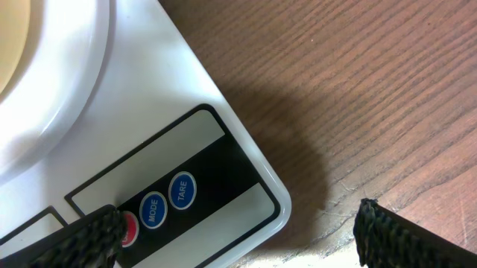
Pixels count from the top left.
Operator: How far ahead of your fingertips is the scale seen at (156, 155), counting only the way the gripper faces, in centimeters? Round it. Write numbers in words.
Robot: One centimetre.
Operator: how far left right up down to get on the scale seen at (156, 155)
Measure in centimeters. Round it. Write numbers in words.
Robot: Three centimetres to the left, two centimetres up.
